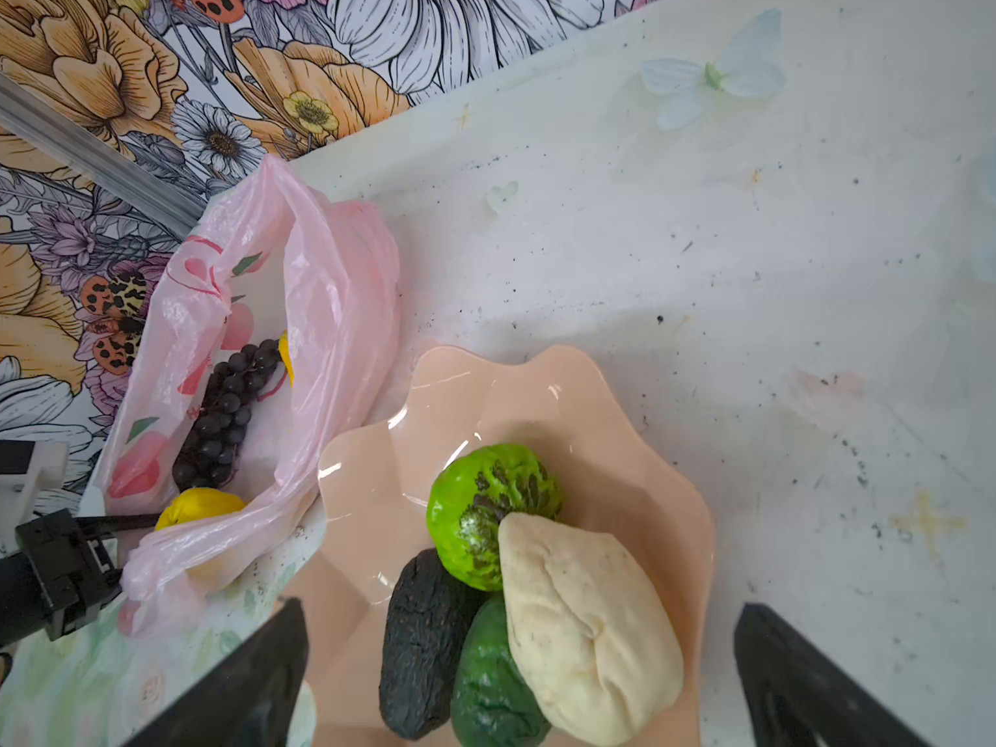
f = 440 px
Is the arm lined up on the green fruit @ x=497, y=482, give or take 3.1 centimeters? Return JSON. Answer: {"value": false}
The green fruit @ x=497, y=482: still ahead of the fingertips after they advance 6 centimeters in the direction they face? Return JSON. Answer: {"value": true}
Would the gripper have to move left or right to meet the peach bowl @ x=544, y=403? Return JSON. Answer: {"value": "right"}
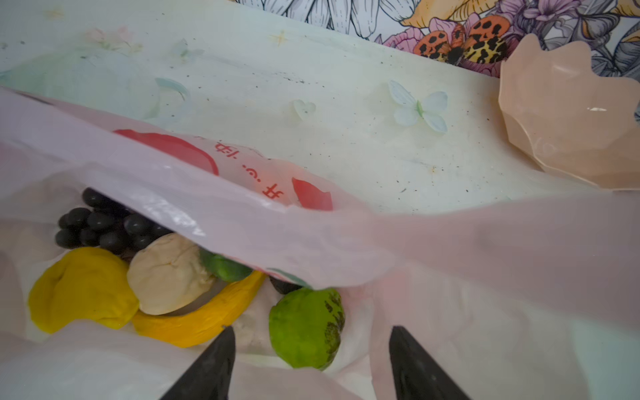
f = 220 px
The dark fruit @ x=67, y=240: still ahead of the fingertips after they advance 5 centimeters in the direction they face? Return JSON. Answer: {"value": true}
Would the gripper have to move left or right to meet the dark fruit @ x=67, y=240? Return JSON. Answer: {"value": "left"}
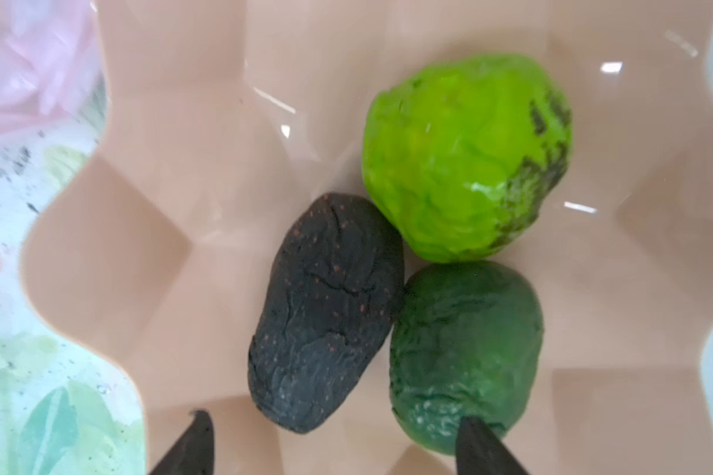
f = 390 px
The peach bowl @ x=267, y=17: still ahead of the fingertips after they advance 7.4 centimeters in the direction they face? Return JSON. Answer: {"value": true}
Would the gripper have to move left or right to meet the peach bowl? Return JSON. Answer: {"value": "left"}
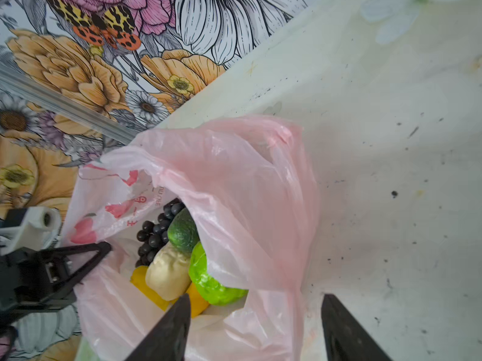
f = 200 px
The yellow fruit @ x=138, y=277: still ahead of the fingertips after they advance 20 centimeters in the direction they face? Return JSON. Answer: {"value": false}
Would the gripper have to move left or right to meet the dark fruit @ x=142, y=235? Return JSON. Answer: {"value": "left"}
